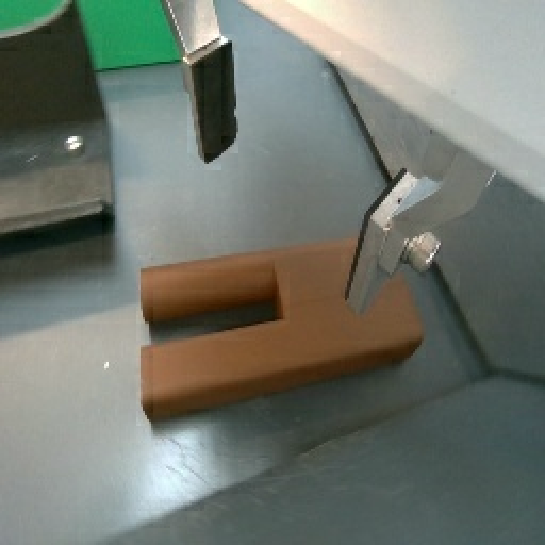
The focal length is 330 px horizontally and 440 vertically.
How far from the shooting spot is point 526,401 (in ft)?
0.560

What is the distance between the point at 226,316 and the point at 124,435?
73 millimetres

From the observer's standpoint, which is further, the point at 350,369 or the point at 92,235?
the point at 92,235

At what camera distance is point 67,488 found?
15.6cm

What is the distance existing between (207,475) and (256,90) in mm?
244

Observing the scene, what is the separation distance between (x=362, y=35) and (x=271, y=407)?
14.6cm

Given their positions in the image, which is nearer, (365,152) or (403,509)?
(403,509)

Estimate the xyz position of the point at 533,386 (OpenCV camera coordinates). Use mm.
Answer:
(146, 47, 179)

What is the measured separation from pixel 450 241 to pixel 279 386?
0.458ft

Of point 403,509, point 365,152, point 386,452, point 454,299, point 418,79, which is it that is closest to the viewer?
point 418,79

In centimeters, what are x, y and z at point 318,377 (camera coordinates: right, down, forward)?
(2.8, 4.3, 18.1)

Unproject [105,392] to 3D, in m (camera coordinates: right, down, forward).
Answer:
(-0.086, 0.048, 0.176)

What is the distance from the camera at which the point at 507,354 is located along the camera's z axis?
191mm

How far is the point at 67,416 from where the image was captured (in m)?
0.169

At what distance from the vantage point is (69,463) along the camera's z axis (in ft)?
0.527

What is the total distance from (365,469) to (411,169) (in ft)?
0.571

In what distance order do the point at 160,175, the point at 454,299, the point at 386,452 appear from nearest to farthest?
the point at 386,452 < the point at 454,299 < the point at 160,175

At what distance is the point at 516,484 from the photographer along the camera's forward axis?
13.2 cm

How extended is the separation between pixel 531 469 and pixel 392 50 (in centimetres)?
14.4

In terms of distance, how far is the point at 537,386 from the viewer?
0.179m

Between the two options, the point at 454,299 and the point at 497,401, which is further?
the point at 454,299

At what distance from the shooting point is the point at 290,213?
0.243 metres

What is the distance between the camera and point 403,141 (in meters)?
0.259
